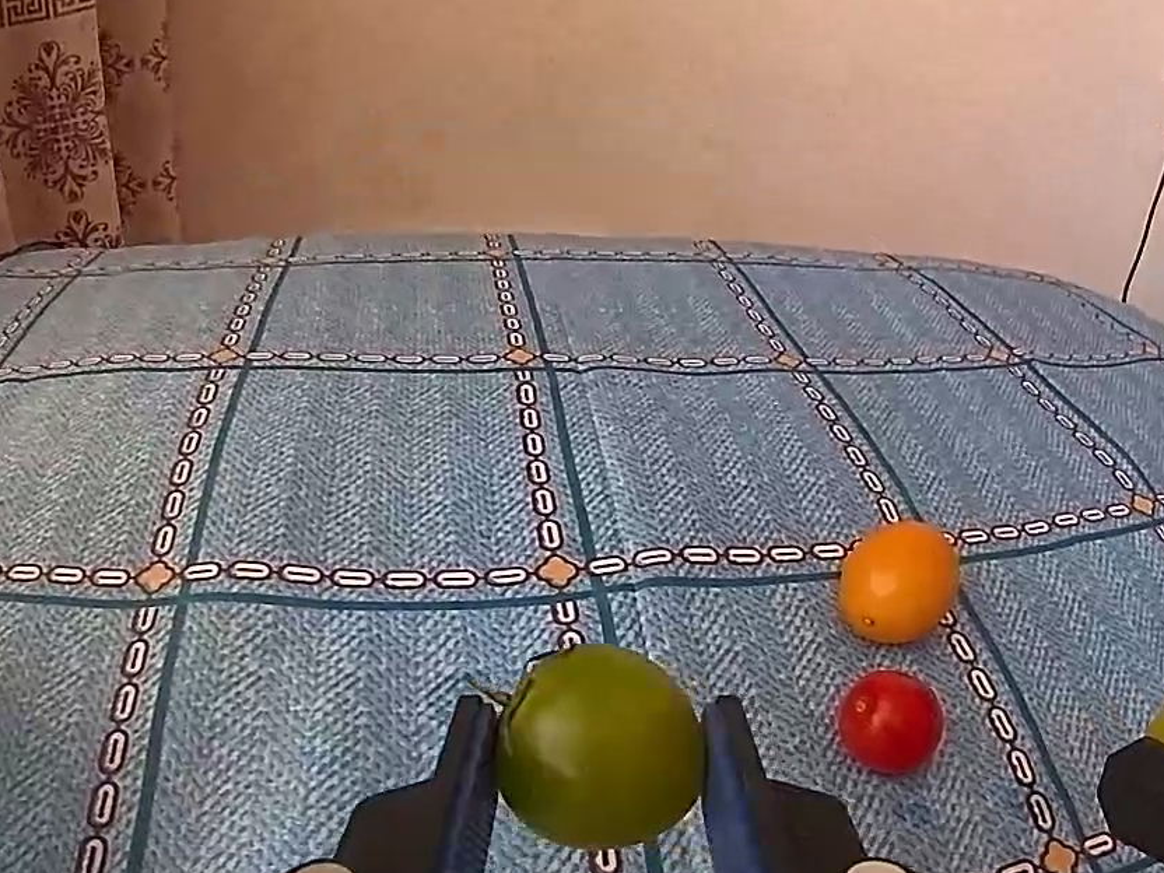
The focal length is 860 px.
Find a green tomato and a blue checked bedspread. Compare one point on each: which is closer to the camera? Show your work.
Green tomato: at (598, 744), depth ≈ 11.0 cm
Blue checked bedspread: at (351, 460), depth ≈ 29.4 cm
Depths: 11.0 < 29.4
Closer to the camera: green tomato
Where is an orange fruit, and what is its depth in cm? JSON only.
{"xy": [897, 582], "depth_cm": 24.4}
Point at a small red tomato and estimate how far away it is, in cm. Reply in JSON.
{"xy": [889, 722], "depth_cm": 21.0}
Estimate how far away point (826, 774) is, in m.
0.219
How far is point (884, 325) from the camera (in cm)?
43.8
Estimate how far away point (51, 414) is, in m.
0.292
